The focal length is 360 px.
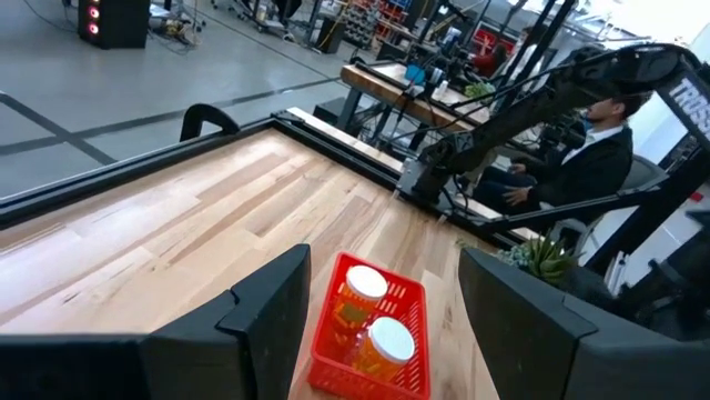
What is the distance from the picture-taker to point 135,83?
2.687 metres

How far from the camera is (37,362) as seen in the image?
0.114ft

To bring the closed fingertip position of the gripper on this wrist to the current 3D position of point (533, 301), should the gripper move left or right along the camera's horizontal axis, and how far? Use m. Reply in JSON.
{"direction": "right", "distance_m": 0.025}

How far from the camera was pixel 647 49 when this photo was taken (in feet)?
1.392

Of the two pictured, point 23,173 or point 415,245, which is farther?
point 23,173

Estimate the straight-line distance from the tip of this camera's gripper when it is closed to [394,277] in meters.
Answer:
0.334

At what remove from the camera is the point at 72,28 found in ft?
10.115

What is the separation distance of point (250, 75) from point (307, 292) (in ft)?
13.694

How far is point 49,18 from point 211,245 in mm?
3973

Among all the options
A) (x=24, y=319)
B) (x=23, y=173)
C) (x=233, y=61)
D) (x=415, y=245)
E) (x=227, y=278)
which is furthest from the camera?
(x=233, y=61)

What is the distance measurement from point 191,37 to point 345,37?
6.011ft

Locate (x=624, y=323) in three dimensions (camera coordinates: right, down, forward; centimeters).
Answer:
(4.8, 2.1, 6.3)

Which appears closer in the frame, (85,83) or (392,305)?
(392,305)

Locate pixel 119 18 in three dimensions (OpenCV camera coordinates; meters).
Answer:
(-1.977, -1.535, 2.953)

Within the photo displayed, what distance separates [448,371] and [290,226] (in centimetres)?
28.7

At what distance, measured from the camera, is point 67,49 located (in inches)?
107.04

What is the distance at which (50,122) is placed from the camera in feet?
6.316

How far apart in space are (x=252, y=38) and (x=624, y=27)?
4.409 m

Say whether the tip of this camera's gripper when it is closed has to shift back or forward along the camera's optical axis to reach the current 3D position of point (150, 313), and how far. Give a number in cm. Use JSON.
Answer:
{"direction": "forward", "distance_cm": 22.8}

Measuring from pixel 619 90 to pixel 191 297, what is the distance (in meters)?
0.572

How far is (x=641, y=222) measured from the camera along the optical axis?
639 mm

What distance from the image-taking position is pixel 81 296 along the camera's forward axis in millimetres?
326

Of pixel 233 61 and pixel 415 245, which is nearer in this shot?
pixel 415 245

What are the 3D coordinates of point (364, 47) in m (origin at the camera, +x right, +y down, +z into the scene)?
(0.090, -1.922, 4.421)

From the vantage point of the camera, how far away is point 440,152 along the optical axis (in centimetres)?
71.0

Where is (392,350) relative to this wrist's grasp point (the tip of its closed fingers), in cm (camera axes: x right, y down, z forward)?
(2.1, 11.1, 20.8)

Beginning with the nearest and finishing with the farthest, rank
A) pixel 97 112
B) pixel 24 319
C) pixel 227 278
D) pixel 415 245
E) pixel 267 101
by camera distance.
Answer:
pixel 24 319, pixel 227 278, pixel 415 245, pixel 97 112, pixel 267 101
